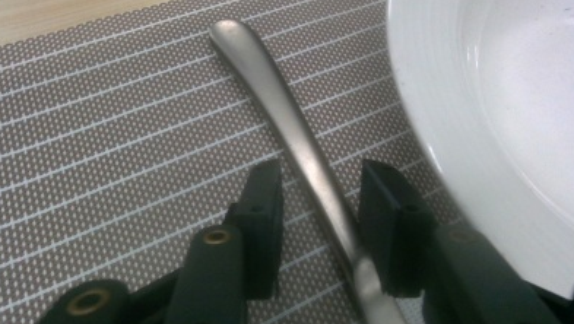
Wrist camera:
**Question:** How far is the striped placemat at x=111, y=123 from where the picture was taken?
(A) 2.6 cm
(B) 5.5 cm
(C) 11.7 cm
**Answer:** (C)

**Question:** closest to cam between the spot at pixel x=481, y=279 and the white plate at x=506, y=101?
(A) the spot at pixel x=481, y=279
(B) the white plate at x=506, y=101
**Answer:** (A)

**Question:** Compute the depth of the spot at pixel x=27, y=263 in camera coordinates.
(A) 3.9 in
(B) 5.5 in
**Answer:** (A)

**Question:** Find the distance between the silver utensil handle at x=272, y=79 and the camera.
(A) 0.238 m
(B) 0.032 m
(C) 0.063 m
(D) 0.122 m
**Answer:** (D)

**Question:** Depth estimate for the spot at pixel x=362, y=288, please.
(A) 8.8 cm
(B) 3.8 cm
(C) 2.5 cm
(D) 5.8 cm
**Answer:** (A)

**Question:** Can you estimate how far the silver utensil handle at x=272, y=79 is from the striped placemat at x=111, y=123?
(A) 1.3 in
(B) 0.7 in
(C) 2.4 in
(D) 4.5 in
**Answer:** (C)

